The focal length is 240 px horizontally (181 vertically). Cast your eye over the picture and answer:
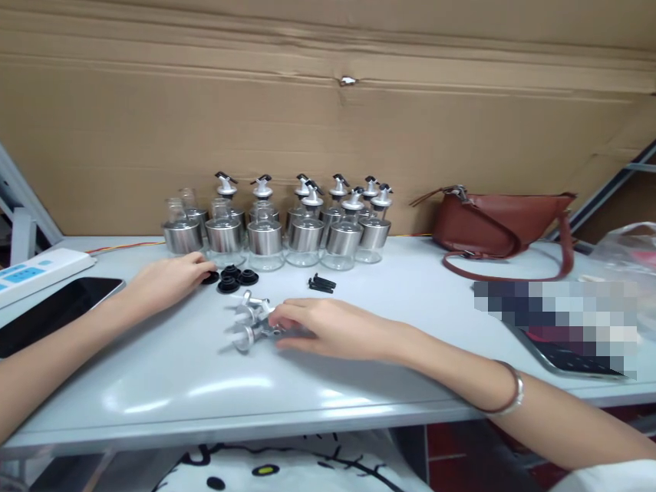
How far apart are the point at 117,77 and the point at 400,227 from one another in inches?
24.25

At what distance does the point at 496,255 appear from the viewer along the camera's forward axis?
527 millimetres

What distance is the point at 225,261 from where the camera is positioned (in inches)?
16.45

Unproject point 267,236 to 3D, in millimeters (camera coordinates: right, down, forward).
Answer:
(-97, -19, 370)

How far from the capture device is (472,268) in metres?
0.502

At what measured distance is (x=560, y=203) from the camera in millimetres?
507

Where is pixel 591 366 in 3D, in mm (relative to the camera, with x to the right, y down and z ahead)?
(280, 170, 314)

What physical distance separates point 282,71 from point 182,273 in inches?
15.64

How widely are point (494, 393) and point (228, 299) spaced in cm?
29.6

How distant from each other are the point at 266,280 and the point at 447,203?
1.271 ft

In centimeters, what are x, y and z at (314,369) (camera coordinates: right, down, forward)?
(-1.6, 16.8, 26.0)

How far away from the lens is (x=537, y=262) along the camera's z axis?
1.824ft

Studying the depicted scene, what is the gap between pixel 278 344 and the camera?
0.260 meters

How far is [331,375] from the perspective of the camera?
256mm

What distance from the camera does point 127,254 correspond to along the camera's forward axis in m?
0.394

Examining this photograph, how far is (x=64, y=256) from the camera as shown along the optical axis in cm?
33.3

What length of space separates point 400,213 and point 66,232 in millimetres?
699

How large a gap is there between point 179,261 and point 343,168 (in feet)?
1.155
